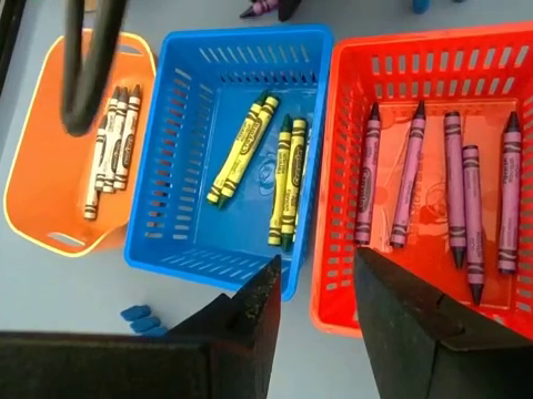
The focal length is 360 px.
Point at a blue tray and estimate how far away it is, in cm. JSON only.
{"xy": [197, 243], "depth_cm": 26.8}
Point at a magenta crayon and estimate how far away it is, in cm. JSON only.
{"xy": [399, 231], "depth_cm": 21.5}
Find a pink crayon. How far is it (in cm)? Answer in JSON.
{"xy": [470, 151], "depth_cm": 20.6}
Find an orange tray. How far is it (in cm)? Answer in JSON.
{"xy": [43, 197], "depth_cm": 28.4}
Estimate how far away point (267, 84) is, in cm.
25.8
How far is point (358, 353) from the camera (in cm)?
22.3
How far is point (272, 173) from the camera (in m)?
0.255
